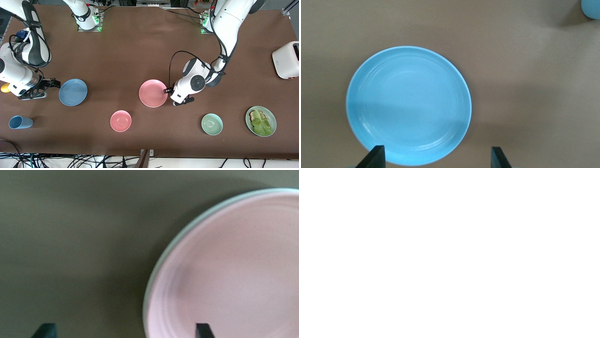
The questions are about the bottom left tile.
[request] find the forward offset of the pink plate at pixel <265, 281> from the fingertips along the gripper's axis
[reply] 87 mm
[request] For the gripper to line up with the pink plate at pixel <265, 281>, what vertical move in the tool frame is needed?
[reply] 6 mm up
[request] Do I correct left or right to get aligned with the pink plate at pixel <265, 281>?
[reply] Right
